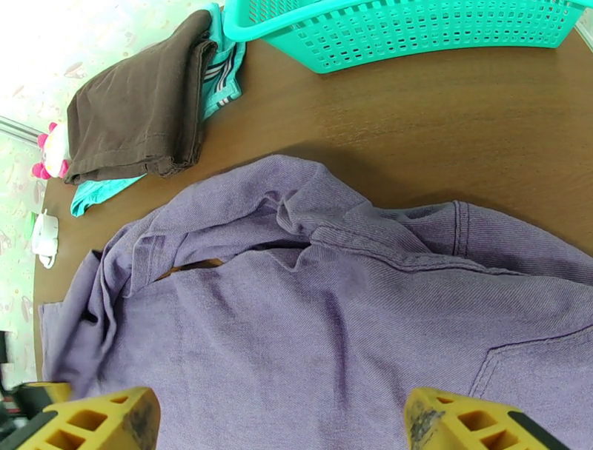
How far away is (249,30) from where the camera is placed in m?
0.179

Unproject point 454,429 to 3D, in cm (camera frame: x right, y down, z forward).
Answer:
(4.2, 4.8, 6.2)

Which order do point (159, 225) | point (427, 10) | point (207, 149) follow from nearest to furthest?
point (427, 10) < point (159, 225) < point (207, 149)

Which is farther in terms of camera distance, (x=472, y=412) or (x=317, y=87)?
(x=317, y=87)

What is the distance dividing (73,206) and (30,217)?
0.238 meters

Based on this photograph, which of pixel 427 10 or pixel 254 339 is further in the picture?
pixel 254 339

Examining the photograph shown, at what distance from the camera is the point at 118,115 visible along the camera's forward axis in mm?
332

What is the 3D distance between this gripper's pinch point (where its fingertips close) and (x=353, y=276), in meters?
0.128

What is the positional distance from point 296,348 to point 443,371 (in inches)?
4.42

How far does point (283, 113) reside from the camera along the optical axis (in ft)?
0.933

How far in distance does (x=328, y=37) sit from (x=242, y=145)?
0.459ft

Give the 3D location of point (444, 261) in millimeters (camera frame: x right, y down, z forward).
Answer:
(96, 10, 180)

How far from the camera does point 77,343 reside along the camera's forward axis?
30.9 centimetres

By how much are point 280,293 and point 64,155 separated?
0.542 metres

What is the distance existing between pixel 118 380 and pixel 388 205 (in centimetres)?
37.6

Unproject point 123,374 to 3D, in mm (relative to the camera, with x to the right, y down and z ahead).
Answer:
(-215, 165, 329)

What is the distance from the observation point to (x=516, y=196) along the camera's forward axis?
180 millimetres

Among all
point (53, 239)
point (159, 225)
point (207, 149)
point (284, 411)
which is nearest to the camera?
point (284, 411)

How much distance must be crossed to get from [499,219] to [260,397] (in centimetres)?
23.1

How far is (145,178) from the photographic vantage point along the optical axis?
367 millimetres

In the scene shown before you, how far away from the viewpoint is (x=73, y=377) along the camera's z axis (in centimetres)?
30.3

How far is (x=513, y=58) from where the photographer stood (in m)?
0.186

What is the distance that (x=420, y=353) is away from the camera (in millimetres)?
180

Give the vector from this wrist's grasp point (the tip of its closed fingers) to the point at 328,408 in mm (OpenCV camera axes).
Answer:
(26, 74, 123)

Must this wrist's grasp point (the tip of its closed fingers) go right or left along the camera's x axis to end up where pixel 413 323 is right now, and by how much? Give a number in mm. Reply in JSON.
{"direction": "right", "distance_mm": 75}

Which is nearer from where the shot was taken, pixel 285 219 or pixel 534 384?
pixel 534 384

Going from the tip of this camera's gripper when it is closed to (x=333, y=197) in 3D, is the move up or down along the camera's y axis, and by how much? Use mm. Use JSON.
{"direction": "up", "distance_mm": 82}
